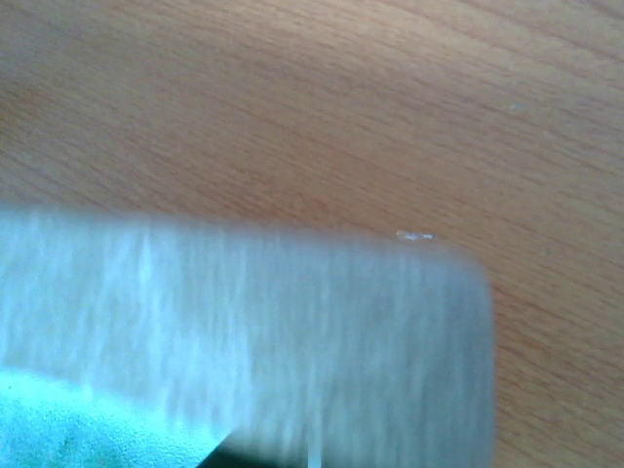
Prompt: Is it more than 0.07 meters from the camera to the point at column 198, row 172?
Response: yes

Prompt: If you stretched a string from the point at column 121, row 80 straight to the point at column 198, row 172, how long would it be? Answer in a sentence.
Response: The straight-line distance between the point at column 121, row 80 and the point at column 198, row 172 is 0.049 meters.

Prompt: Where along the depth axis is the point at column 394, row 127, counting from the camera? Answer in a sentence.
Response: The range from the camera to the point at column 394, row 127 is 0.111 meters.

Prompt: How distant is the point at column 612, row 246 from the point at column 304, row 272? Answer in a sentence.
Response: The straight-line distance between the point at column 304, row 272 and the point at column 612, row 246 is 0.082 meters.

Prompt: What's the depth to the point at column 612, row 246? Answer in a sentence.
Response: The point at column 612, row 246 has a depth from the camera of 0.095 meters.

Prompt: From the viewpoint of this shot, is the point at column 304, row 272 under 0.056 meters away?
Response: no

